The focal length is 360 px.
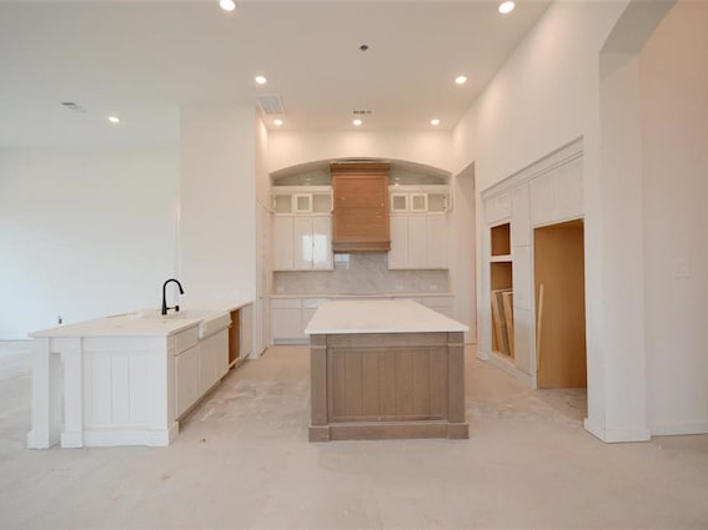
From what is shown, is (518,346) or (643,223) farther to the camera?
(518,346)

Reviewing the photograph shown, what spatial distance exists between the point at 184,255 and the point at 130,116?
217cm

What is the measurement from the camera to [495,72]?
4124 millimetres

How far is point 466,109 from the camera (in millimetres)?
5069

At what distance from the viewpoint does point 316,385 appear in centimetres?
252

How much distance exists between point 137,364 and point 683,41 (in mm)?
4401

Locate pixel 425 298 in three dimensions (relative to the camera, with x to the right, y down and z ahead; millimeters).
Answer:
(1147, 542, 5829)

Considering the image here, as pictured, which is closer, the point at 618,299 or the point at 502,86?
the point at 618,299

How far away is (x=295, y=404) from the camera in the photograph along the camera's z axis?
10.6ft

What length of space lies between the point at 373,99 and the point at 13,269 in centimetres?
674

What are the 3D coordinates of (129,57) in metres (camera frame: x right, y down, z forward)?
(-2.28, -2.11, 3.72)

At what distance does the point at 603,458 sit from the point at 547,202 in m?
2.05

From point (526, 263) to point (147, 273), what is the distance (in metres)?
5.98

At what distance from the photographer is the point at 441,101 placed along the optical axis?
483 cm

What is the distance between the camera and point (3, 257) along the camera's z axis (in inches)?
249

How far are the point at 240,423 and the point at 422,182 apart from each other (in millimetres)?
4990

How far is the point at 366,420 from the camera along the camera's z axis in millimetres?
2556

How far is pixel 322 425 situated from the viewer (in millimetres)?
2511

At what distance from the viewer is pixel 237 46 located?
3572mm

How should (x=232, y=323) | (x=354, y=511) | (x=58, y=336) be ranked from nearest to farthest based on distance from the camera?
1. (x=354, y=511)
2. (x=58, y=336)
3. (x=232, y=323)

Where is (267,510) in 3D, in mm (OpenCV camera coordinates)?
(-417, 1194, 1768)

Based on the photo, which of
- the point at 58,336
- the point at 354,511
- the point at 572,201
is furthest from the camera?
the point at 572,201
